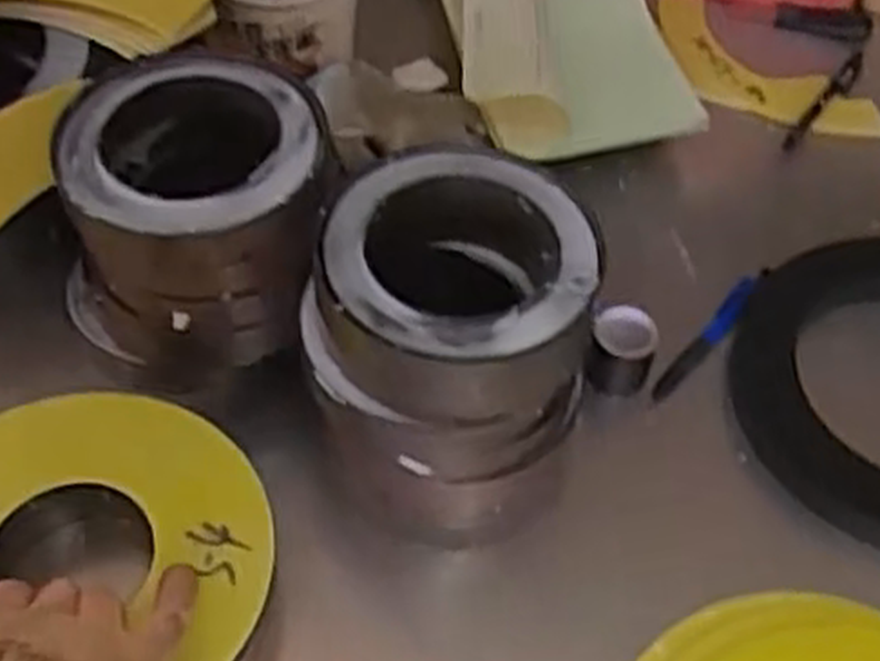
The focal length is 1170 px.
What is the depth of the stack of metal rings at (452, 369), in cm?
62.1
